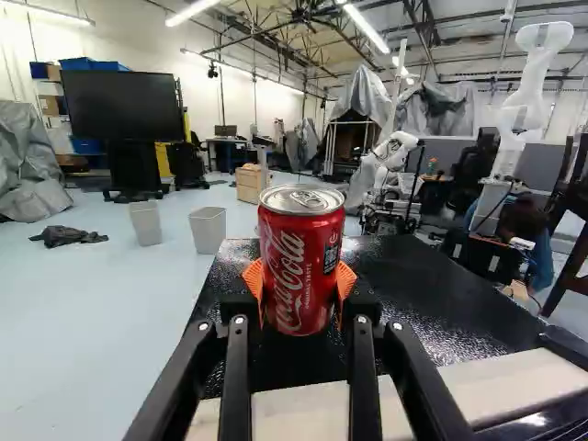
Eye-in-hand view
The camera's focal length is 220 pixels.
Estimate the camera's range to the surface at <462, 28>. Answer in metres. 5.689 metres
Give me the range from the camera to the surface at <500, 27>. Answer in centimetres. 536.0 centimetres
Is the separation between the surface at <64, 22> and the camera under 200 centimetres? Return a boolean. false
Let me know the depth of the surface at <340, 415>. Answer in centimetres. 17.9 centimetres
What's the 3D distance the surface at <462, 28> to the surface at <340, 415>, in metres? 8.855 metres
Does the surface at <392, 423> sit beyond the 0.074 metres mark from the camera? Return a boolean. true
